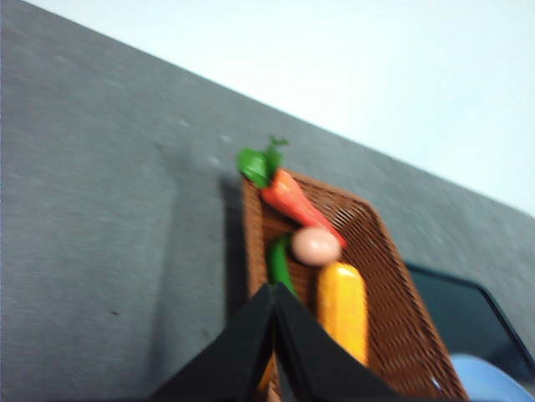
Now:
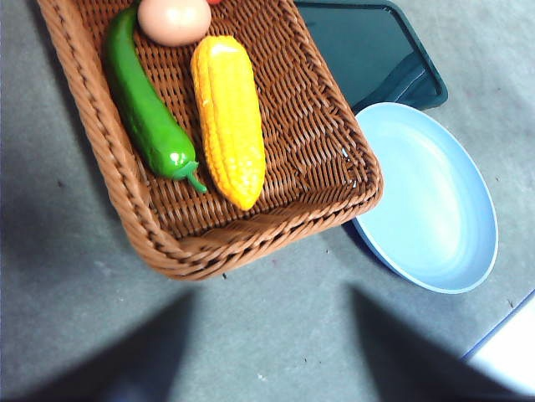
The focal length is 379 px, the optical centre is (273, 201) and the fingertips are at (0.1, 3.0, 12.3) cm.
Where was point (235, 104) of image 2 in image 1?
[350, 310]
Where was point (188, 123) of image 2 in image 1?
[310, 315]
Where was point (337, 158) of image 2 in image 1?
[429, 388]
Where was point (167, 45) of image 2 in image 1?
[304, 263]
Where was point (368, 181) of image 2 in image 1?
out of view
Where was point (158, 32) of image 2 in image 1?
[301, 253]
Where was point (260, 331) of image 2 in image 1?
out of view
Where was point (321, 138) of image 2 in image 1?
[414, 366]
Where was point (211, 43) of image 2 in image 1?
[338, 267]
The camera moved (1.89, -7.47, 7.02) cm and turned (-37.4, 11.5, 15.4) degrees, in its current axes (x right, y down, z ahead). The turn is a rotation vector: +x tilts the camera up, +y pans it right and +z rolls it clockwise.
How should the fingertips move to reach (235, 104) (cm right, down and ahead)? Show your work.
Same point in image 1: (350, 310)
Lens distortion: small
Corrected for the turn = (350, 310) rotated by (37.4, -11.5, -15.4) degrees = (264, 40)
Parallax in y = 40 - 104 = -64 px
Pixels from centre = 40 - 201 = -161 px
Depth = (focal length · move down - pixels from centre · move ahead) / parallax = (379 · (-7.47) - (-161) · 7.02) / (-64) = (-2831.13 - (-1130.22)) / (-64) = -1700.91 / (-64) = 26.6 cm
Right of the camera = (x - centre x) · depth / focal length = (235 - 273) · 26.6 / 379 = -2.7 cm
Down from the camera = (y - centre y) · depth / focal length = (104 - 201) · 26.6 / 379 = -6.8 cm
From the fingertips = (right, down, depth) - fingertips = (-2.7, -6.8, 26.6) - (0.1, 3.0, 12.3) = (-2.8, -9.8, 14.3) cm
Is that point where the fingertips would close? no
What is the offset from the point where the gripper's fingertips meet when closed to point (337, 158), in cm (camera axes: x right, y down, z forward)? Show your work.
Same point in image 1: (429, 388)
Lens distortion: small
Corrected for the turn = (429, 388) rotated by (37.4, -11.5, -15.4) degrees = (345, 93)
Parallax in y = 93 - 158 = -65 px
Pixels from centre = 93 - 201 = -108 px
Depth = (focal length · move down - pixels from centre · move ahead) / parallax = (379 · (-7.47) - (-108) · 7.02) / (-65) = (-2831.13 - (-758.16)) / (-65) = -2072.97 / (-65) = 31.9 cm
Right of the camera = (x - centre x) · depth / focal length = (337 - 273) · 31.9 / 379 = 5.4 cm
Down from the camera = (y - centre y) · depth / focal length = (158 - 201) · 31.9 / 379 = -3.6 cm
From the fingertips = (right, down, depth) - fingertips = (5.4, -3.6, 31.9) - (0.1, 3.0, 12.3) = (5.3, -6.6, 19.6) cm
Is that point where the fingertips would close? no
